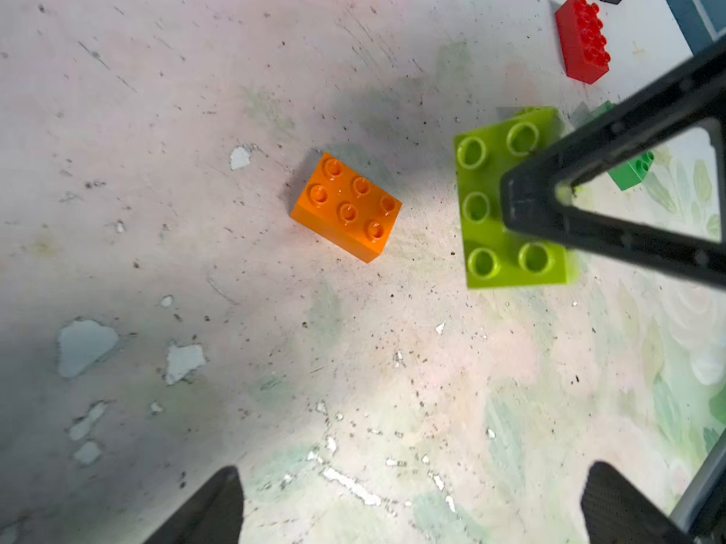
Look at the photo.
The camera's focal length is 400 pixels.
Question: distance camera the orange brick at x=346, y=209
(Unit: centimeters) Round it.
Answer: 20

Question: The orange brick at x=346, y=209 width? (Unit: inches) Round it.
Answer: 2

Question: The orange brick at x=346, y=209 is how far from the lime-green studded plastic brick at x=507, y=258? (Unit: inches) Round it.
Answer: 4

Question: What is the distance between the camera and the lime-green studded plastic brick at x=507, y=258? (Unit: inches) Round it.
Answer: 4

